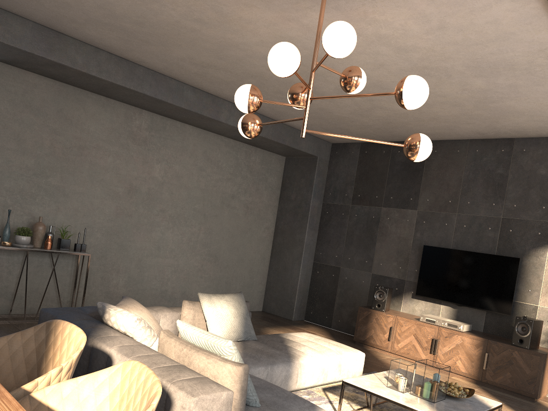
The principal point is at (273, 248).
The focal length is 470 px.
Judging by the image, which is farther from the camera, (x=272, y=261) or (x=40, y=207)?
(x=272, y=261)

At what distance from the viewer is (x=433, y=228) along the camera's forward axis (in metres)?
6.64

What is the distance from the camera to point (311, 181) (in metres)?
7.86

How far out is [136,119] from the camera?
20.4ft

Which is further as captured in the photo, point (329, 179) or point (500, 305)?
point (329, 179)

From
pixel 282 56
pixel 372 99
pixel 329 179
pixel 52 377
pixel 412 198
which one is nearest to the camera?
pixel 52 377

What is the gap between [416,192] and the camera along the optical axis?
6.87 metres

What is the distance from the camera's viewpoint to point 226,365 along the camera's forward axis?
249 centimetres

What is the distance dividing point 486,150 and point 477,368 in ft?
9.23

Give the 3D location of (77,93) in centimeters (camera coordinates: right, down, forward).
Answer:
(-234, -185, 565)

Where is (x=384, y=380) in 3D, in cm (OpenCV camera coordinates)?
(92, 110, 394)

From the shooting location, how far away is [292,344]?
14.7 feet

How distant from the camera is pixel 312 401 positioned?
4.05 meters

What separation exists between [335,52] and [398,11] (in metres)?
1.09

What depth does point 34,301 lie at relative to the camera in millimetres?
5606

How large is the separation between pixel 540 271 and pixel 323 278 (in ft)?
10.7

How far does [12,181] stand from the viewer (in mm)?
5270

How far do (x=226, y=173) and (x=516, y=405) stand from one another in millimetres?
4985

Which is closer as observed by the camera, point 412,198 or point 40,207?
point 40,207

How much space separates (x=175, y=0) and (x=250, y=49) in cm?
93

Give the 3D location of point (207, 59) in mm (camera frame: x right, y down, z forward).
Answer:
(-686, -1947, 4865)

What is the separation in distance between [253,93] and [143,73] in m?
2.86

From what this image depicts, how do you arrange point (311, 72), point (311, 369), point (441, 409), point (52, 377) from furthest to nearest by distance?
point (311, 369) > point (441, 409) > point (311, 72) > point (52, 377)
